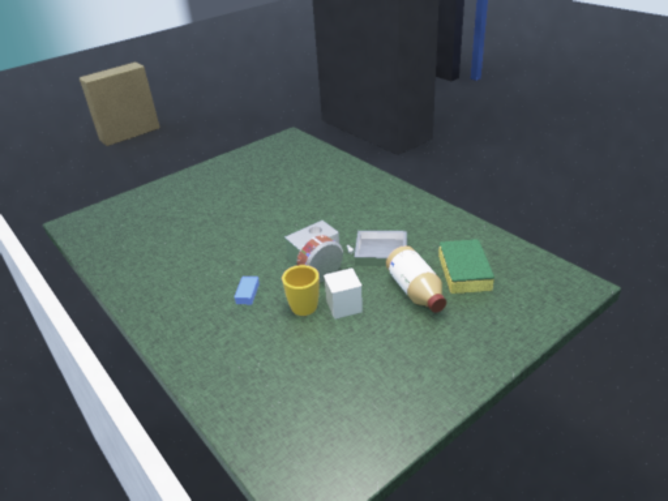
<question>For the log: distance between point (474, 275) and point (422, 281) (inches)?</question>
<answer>4.1 inches</answer>
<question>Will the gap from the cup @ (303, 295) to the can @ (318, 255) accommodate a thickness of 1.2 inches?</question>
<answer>No</answer>
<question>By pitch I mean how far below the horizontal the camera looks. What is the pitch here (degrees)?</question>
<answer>36 deg</answer>
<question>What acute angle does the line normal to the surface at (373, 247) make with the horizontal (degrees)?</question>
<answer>90 deg</answer>
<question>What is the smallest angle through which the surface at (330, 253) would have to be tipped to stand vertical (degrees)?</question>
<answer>0 deg</answer>
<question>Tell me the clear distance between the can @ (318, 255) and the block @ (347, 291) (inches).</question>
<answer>1.7 inches</answer>
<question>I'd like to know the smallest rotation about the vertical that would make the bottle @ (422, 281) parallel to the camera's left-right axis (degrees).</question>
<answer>68 deg</answer>
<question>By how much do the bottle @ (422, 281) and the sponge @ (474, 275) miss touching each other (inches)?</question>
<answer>0.9 inches</answer>
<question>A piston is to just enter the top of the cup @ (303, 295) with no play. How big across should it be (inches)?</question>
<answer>2.1 inches</answer>
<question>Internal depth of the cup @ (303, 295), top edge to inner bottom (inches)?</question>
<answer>2.6 inches</answer>
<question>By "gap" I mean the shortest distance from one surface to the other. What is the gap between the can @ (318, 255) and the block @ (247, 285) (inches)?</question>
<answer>3.1 inches</answer>
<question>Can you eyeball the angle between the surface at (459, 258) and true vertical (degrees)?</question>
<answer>90 deg</answer>
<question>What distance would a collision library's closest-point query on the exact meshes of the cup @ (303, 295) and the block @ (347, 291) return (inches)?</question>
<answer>0.4 inches</answer>
